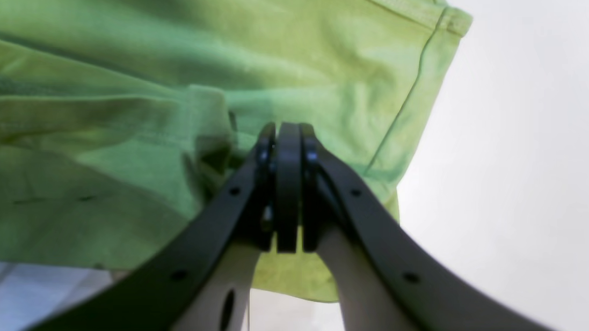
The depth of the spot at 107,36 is 5.1 inches.
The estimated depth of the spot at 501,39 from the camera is 6.3 inches.
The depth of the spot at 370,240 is 2.6 inches.
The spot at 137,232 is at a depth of 5.7 inches.
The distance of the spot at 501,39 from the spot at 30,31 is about 9.0 inches.
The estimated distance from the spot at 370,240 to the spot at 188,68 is 4.6 inches.
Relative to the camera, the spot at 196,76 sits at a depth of 5.5 inches.
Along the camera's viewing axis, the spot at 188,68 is 5.4 inches out.
